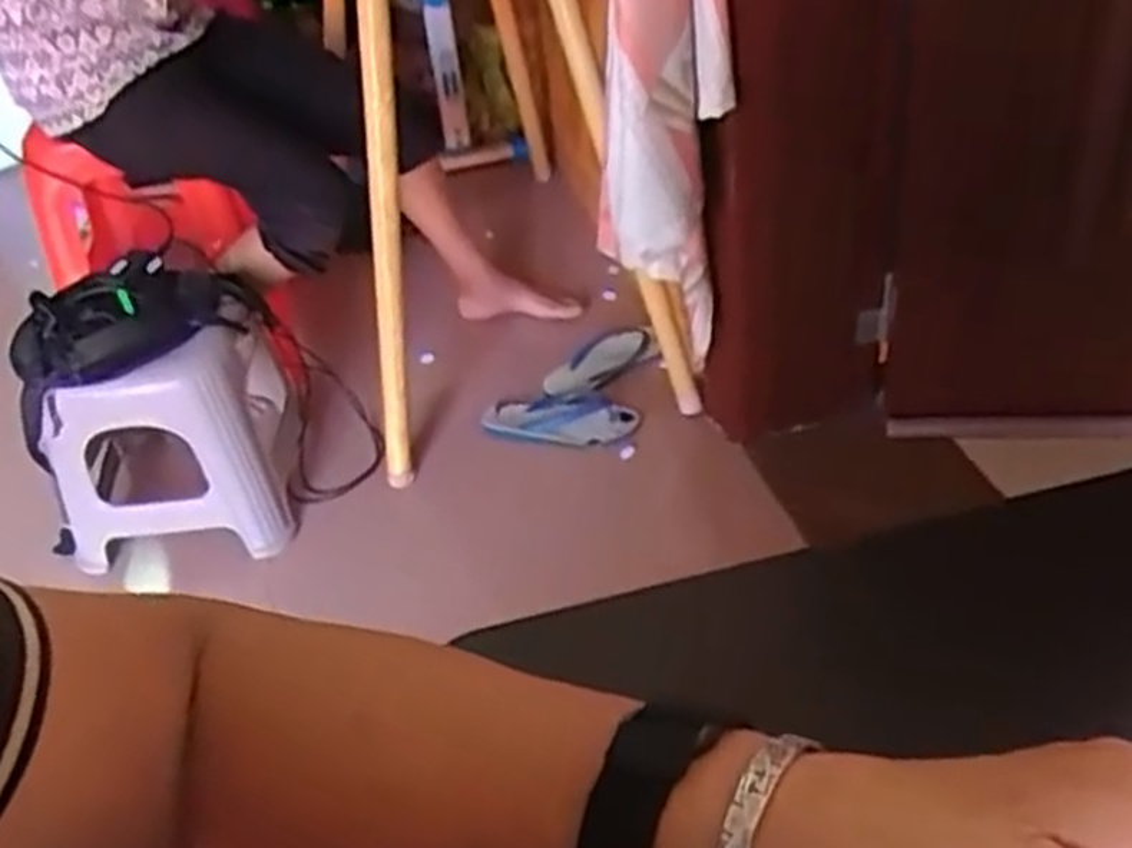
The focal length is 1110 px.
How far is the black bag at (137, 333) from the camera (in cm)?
147.3
